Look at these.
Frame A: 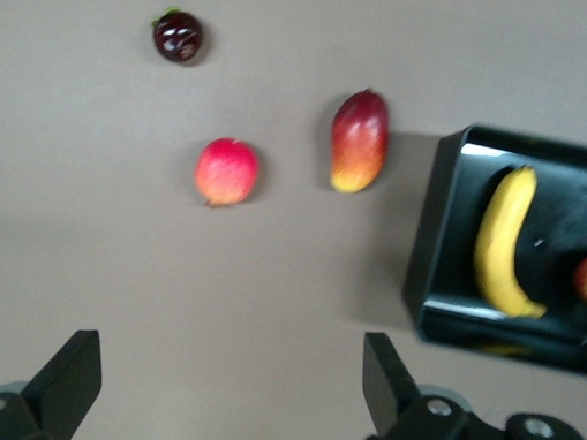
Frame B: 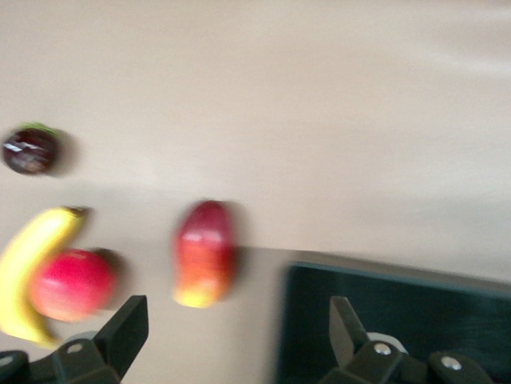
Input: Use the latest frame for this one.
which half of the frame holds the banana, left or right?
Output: left
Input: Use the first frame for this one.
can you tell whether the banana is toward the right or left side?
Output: right
